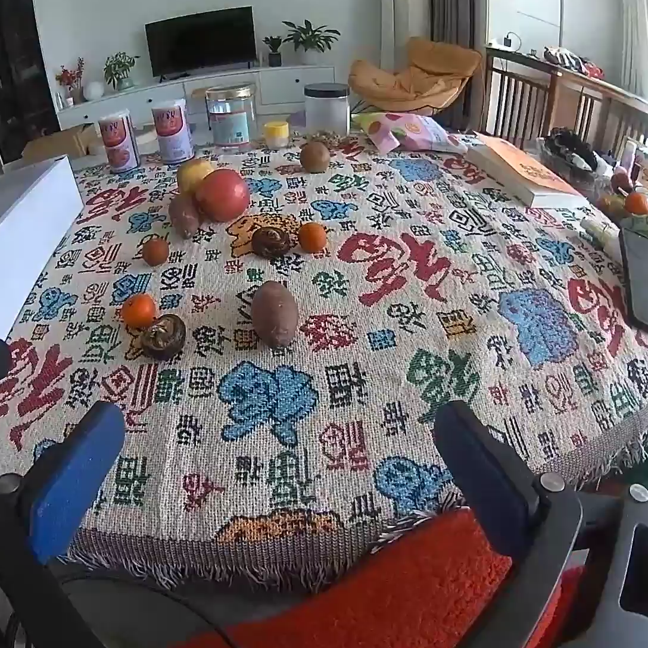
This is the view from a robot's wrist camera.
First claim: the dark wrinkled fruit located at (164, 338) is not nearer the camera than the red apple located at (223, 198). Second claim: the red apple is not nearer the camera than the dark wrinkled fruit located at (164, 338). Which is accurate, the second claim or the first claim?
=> the second claim
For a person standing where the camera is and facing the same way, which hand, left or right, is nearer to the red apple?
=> left
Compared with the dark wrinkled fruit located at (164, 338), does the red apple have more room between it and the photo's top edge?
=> no
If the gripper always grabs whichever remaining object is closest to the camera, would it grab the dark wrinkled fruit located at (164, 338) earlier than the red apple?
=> yes
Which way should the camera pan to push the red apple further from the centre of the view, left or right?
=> right
